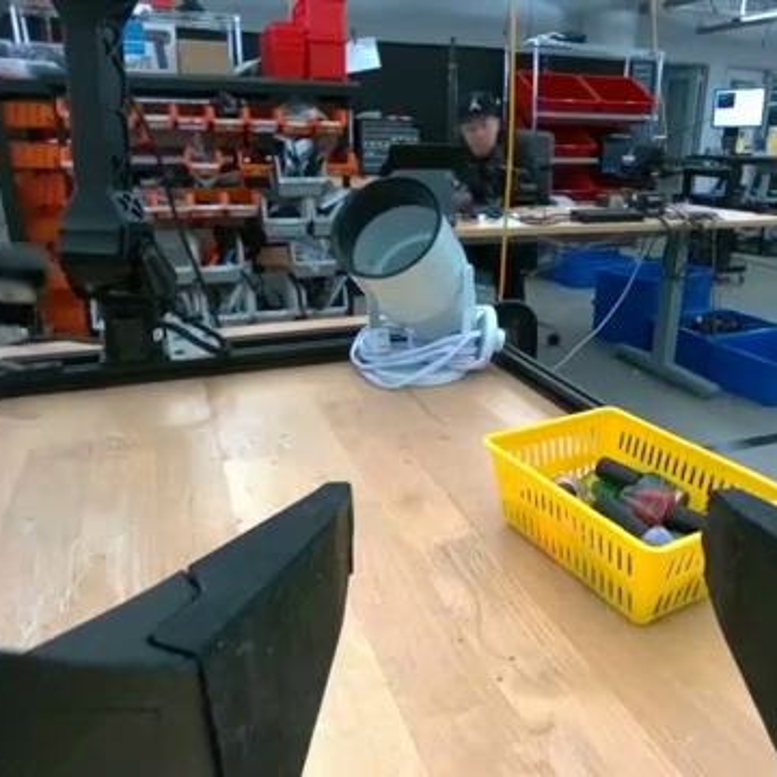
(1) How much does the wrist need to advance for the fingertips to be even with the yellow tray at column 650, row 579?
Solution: Estimated 7.6 inches.
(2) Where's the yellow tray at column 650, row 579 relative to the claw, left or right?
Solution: My answer: right.
